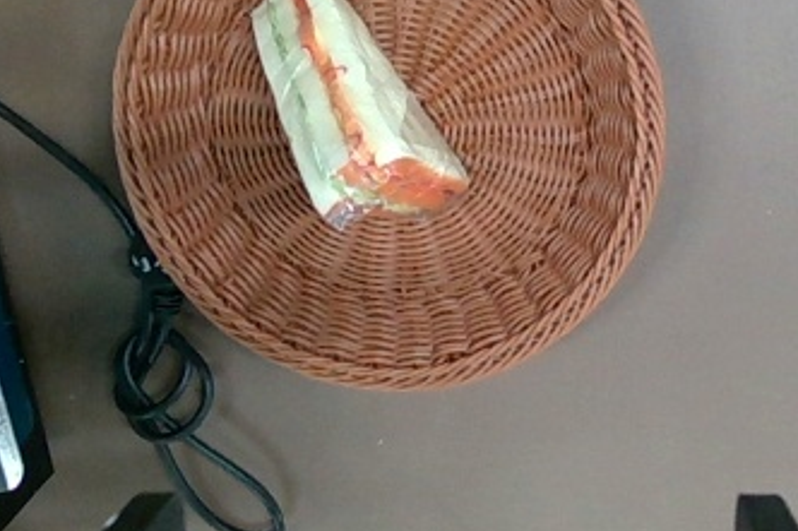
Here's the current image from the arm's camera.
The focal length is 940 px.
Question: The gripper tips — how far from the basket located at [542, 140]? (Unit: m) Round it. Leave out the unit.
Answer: 0.39

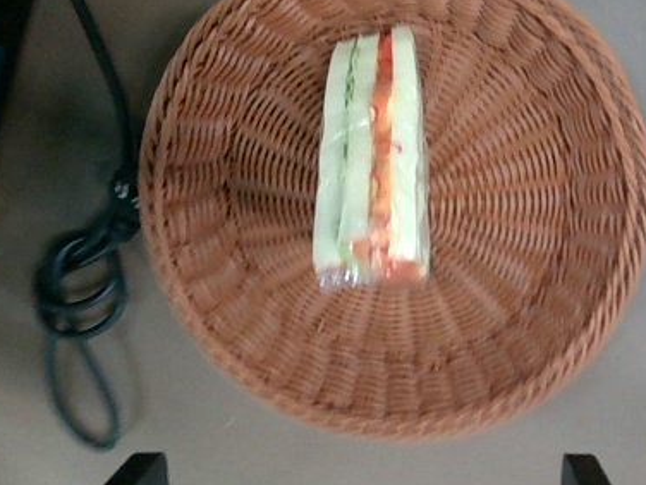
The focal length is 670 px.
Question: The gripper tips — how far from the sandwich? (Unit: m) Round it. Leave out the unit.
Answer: 0.19

